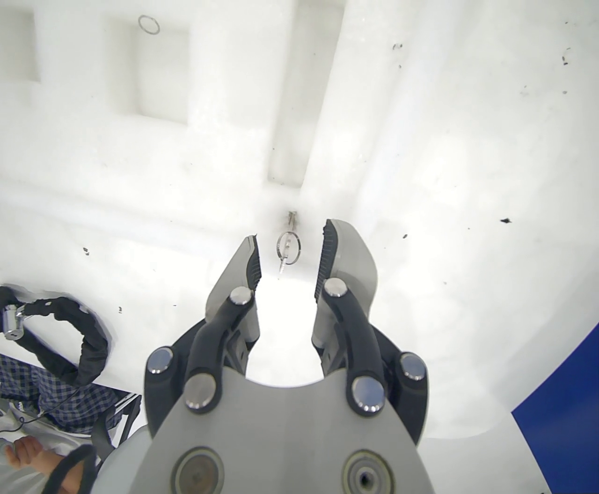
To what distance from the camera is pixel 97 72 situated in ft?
0.40

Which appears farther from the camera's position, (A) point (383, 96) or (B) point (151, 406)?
(A) point (383, 96)

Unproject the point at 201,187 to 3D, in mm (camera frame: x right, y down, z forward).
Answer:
(-61, -34, 149)

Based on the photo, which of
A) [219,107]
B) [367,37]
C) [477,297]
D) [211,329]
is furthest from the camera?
[477,297]

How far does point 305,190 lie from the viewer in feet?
0.47

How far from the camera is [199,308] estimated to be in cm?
25.0

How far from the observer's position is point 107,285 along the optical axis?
24.7cm

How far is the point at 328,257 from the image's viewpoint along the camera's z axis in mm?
104

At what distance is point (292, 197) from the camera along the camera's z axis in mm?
147

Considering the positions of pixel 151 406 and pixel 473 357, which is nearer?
pixel 151 406

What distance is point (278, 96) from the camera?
0.400 feet

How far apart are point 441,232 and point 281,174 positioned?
5.45 inches

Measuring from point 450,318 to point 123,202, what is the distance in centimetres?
31.1

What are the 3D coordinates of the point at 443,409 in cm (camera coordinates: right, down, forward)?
(22.0, 24.9, 30.0)

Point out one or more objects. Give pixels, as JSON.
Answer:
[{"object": "small silver key", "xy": [286, 247]}]

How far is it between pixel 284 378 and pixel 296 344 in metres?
0.08

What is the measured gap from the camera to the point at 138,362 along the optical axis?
1.041ft
